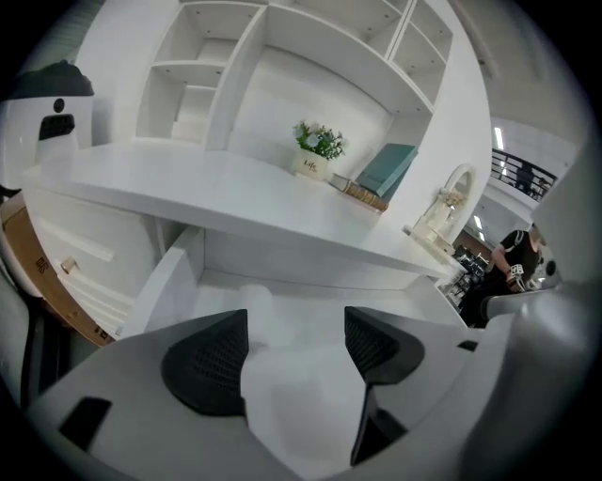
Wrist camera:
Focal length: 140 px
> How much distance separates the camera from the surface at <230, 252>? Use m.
About 0.181 m.
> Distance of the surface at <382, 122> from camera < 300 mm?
No.
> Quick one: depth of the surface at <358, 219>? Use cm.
About 26.1 cm.
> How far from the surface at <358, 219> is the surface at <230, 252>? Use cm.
About 23.0 cm.
